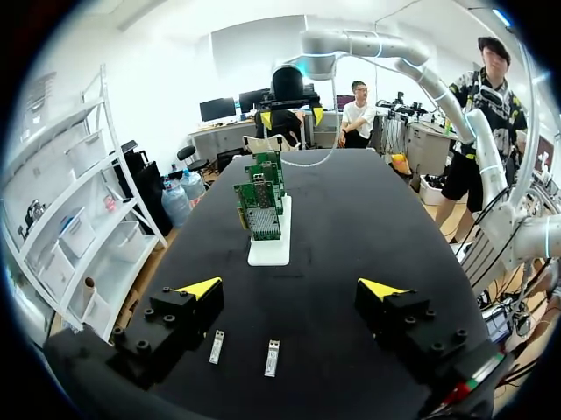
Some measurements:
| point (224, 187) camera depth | 0.614 meters |
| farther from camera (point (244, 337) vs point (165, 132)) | point (165, 132) |
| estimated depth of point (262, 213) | 0.308 meters |
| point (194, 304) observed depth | 0.069 meters |
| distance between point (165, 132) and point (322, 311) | 2.641 meters |
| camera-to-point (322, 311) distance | 0.251 meters |
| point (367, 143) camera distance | 1.897 meters |
